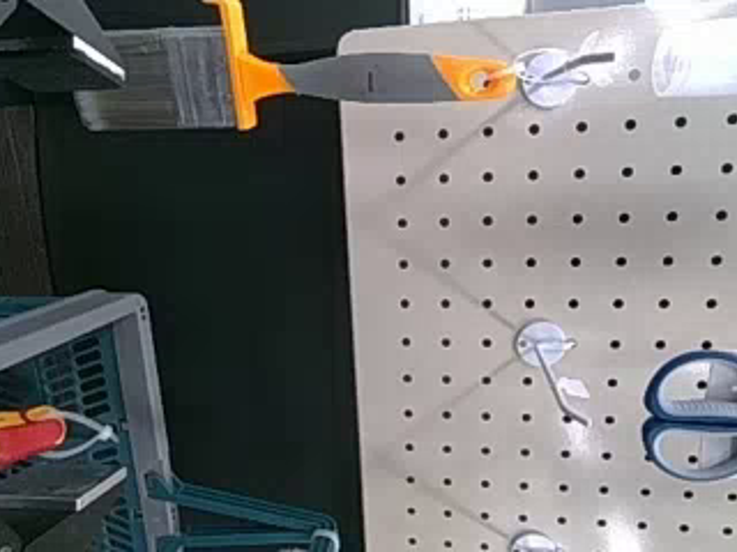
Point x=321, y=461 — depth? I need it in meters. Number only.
0.415
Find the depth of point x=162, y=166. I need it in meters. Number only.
0.380
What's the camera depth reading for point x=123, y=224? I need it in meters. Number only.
0.394
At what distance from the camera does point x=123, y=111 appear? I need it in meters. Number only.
0.266
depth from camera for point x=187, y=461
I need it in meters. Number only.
0.435
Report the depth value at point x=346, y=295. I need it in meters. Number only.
0.378
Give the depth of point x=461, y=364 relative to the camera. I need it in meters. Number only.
0.358
